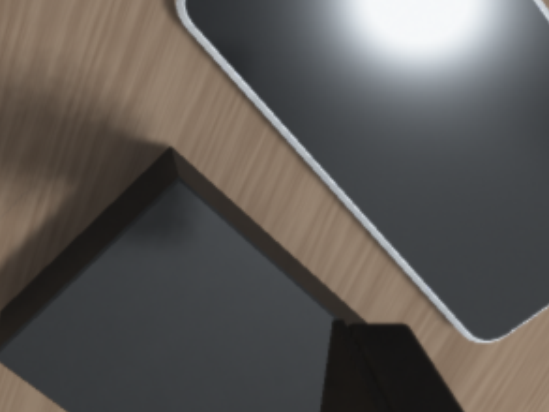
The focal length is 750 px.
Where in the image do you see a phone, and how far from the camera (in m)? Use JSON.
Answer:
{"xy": [424, 79], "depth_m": 0.213}

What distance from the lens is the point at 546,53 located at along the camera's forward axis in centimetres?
21.8

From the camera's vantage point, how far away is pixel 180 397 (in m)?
0.22

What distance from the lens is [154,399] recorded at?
22.1 cm

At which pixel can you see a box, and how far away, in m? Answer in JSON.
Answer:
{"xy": [195, 360], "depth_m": 0.218}

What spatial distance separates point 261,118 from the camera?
8.50 inches
